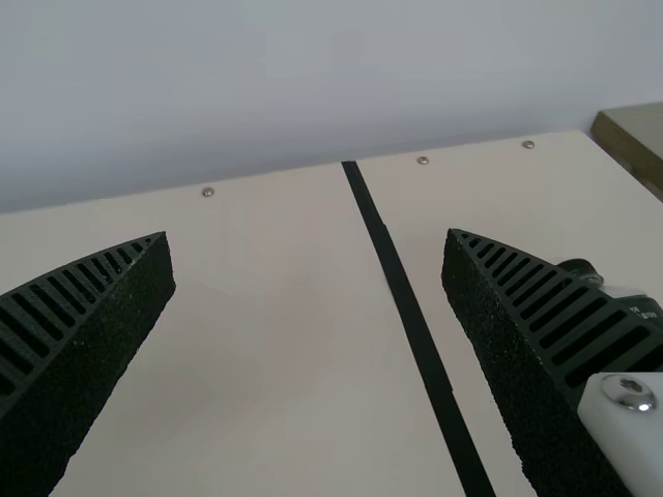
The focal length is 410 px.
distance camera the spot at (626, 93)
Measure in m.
0.560 m
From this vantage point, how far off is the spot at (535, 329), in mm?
79 mm
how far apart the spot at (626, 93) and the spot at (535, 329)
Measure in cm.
64.9 cm
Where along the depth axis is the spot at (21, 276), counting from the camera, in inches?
15.6 in
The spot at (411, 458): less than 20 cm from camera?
no
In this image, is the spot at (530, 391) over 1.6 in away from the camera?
yes
